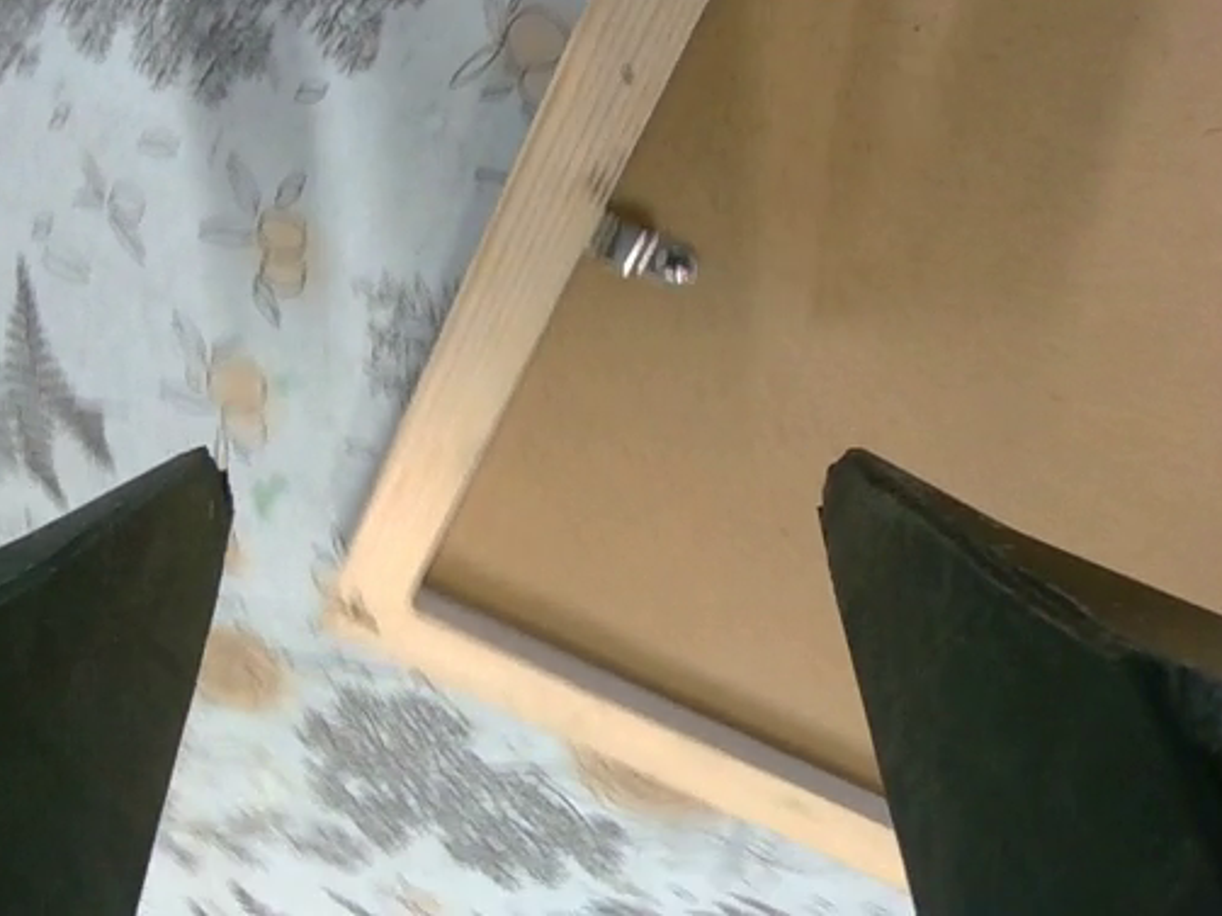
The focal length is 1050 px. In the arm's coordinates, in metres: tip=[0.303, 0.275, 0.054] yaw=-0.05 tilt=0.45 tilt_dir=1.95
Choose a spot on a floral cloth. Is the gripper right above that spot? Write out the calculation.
Floral cloth: at (27, 52)
Going straight down, the gripper lands at: (570, 348)
Error right in the picture: about -0.100 m
Error up in the picture: about 0.047 m
Picture right, in the arm's axes = (cos(yaw), sin(yaw)) = (cos(-0.05), sin(-0.05)) = (0.999, -0.050)
Picture up, in the arm's axes = (-sin(yaw), cos(yaw)) = (0.050, 0.999)
Move = error right * picture right + error up * picture up = -0.100 * (0.999, -0.050) + 0.047 * (0.050, 0.999) = (-0.098, 0.052) m
Goal = tip + move = (0.303, 0.275) + (-0.098, 0.052) = (0.205, 0.327) m
Length of the move = sqrt((-0.098)^2 + 0.052^2) = 0.111 m
Lined up (within 0.02 m)? 0.111 >= 0.02, so no
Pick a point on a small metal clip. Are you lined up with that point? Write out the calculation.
Small metal clip: at (642, 253)
Going straight down, the gripper lands at: (570, 348)
Error right in the picture: about 0.012 m
Error up in the picture: about 0.019 m
Picture right, in the arm's axes = (cos(yaw), sin(yaw)) = (cos(-0.05), sin(-0.05)) = (0.999, -0.050)
Picture up, in the arm's axes = (-sin(yaw), cos(yaw)) = (0.050, 0.999)
Move = error right * picture right + error up * picture up = 0.012 * (0.999, -0.050) + 0.019 * (0.050, 0.999) = (0.013, 0.018) m
Goal = tip + move = (0.303, 0.275) + (0.013, 0.018) = (0.316, 0.293) m
Length of the move = sqrt(0.013^2 + 0.018^2) = 0.022 m
Lined up (within 0.02 m)? 0.022 >= 0.02, so no
